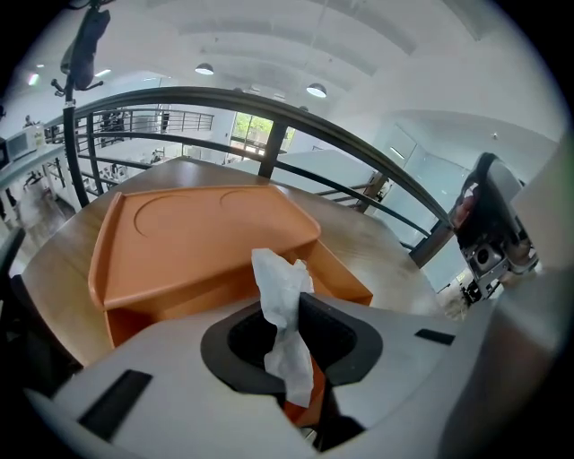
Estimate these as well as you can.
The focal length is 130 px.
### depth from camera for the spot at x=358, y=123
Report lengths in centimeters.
Around 334.1 cm.

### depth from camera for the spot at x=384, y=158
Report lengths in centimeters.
Around 47.8 cm.

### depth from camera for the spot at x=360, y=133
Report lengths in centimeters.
Around 331.5 cm.

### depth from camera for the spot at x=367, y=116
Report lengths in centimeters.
Around 299.9 cm.

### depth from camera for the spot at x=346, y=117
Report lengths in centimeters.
Around 373.7 cm.

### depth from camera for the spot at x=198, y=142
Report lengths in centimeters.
Around 47.0 cm.

